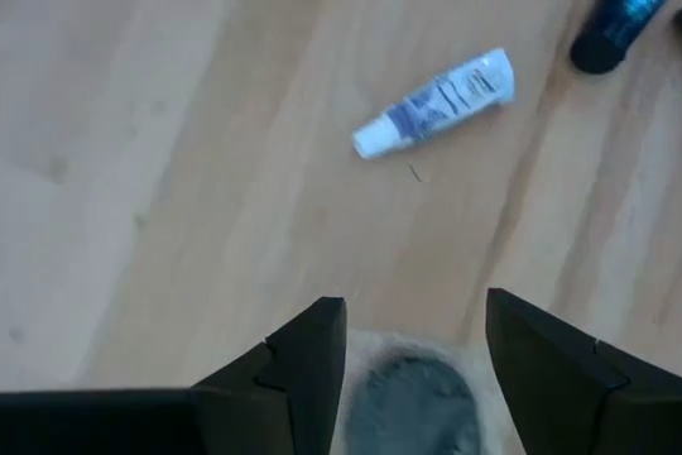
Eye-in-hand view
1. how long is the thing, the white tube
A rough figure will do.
Approximately 10 cm.
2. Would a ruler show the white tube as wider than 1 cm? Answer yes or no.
Yes.
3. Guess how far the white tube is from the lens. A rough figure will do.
Approximately 22 cm.
